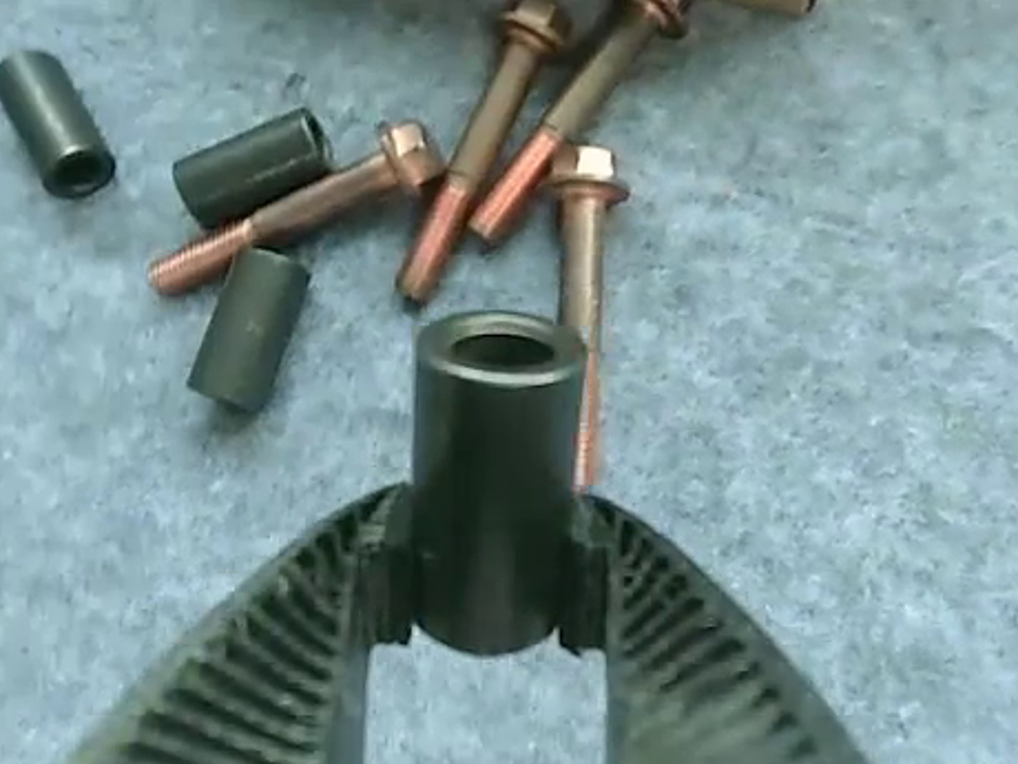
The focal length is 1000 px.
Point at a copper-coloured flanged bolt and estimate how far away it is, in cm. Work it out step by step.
Pixel: (408, 160)
Edges: (177, 293), (431, 140)
Size in pixels = √((431 - 177)² + (293 - 140)²) = 297 px
Real size ≈ 7.3 cm
Depth = focal length · real size / size in pixels = 1000 · 7.3 / 297 = 24.6 cm
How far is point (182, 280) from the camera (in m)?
0.237
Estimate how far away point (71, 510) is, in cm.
23.2
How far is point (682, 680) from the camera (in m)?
0.092
